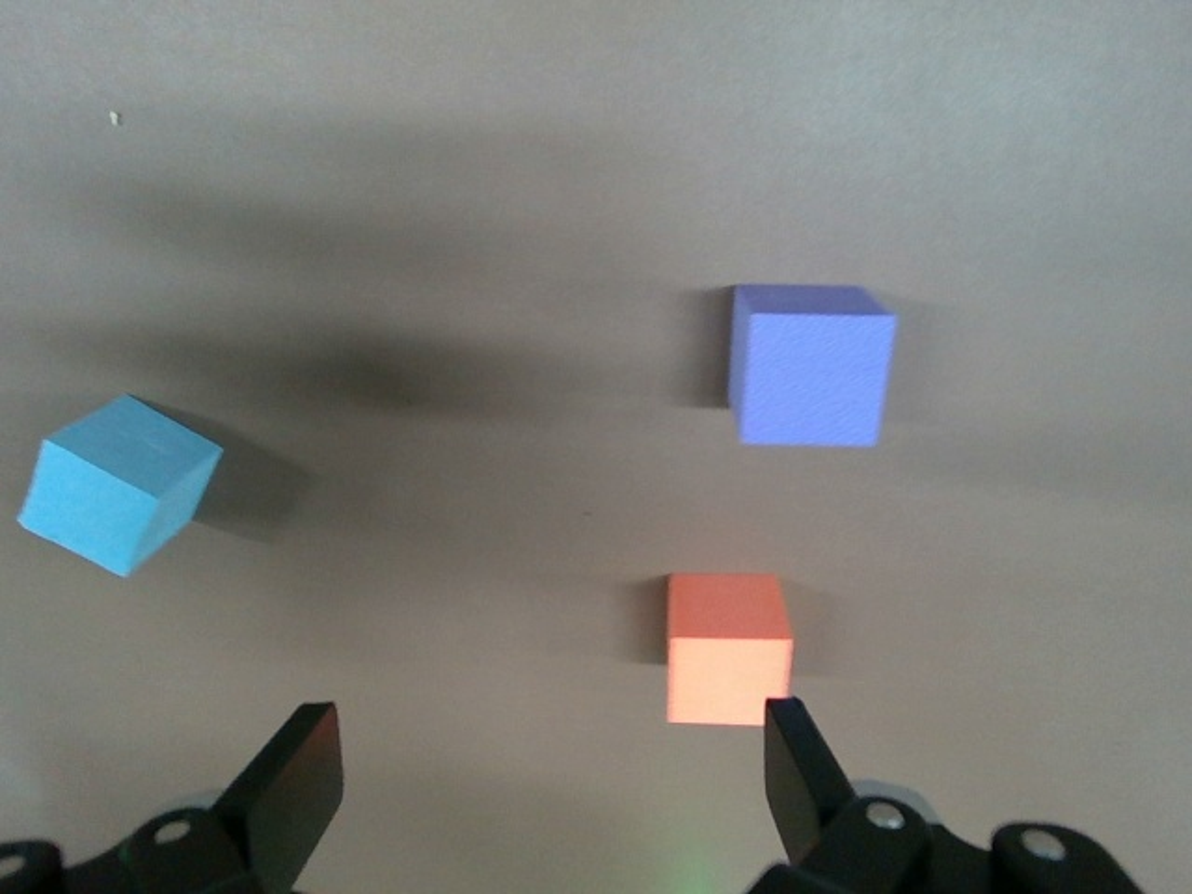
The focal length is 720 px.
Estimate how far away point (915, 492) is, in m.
0.394
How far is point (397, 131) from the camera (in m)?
0.334
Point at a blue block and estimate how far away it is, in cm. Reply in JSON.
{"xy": [118, 481], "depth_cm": 35.3}
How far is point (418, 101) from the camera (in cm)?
32.8
